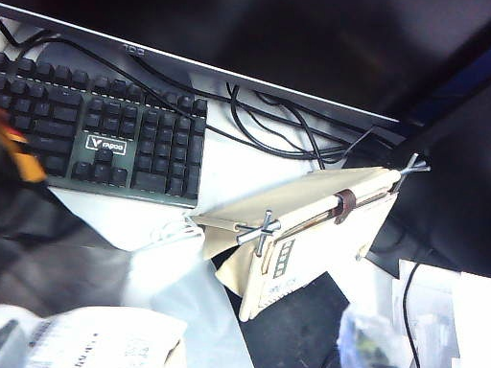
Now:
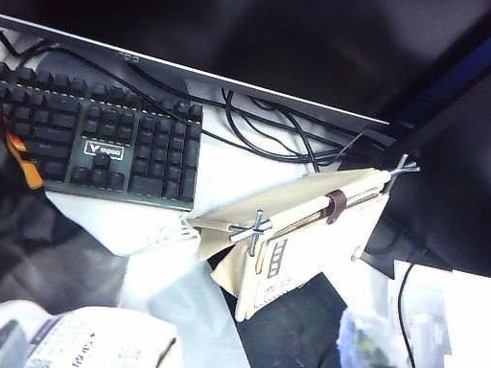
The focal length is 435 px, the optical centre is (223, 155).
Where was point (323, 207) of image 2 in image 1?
[332, 207]
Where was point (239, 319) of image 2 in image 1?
[243, 319]
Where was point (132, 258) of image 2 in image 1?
[135, 256]
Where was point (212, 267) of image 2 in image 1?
[216, 266]
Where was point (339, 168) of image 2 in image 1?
[344, 165]
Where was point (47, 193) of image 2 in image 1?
[48, 187]
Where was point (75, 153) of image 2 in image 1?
[76, 148]
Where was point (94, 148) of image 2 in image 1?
[96, 142]
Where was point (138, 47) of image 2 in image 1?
[142, 39]
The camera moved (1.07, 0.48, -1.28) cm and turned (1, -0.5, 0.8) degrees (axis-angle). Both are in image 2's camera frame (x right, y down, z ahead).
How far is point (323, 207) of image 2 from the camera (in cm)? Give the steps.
Same point in image 1: (332, 207)
Lens distortion: small
Without the rotation = (332, 207) rotated by (-1, 0.5, -0.8) degrees = (337, 213)
Disparity in x = 337 - 323 = 14 px
Pixels from centre = 337 - 223 = 114 px
Depth = (focal length * move right - pixels from centre * move ahead) / disparity = (435 * 1.07 - 114 * (-1.28)) / 14 = (465.45 - (-145.92)) / 14 = 611.37 / 14 = 43.7 cm
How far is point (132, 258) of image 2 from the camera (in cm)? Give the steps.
Same point in image 1: (135, 256)
Lens distortion: small
Without the rotation = (135, 256) rotated by (-1, 0.5, -0.8) degrees = (140, 265)
Disparity in x = 140 - 132 = 8 px, too small to triangulate
Depth ~ 49.1 cm
